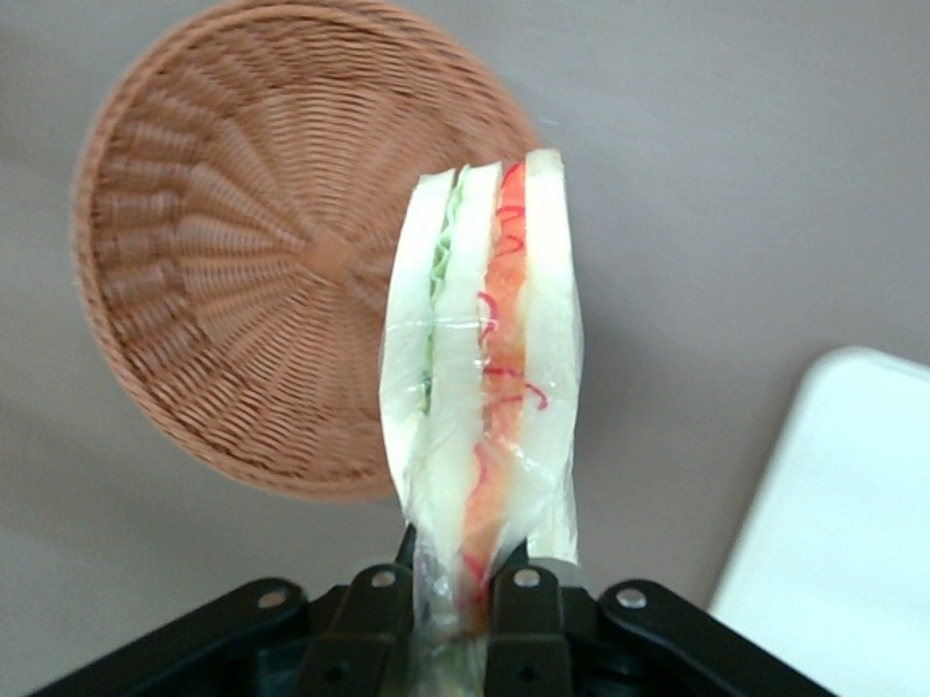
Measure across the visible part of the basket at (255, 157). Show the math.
Actual size ≈ 28.9 cm
Edge pixels: (182, 448), (371, 0)
Size in pixels = sqrt((371 - 182)^2 + (448 - 0)^2) = 486 px
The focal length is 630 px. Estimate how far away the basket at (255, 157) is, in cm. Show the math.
Distance from the camera = focal length * actual size / size in pixels = 630 * 28.9 / 486 = 37.5 cm
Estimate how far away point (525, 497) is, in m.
0.139
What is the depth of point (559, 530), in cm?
14.4
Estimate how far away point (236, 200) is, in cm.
40.0
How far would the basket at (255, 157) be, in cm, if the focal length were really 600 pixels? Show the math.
Distance from the camera = focal length * actual size / size in pixels = 600 * 28.9 / 486 = 35.7 cm
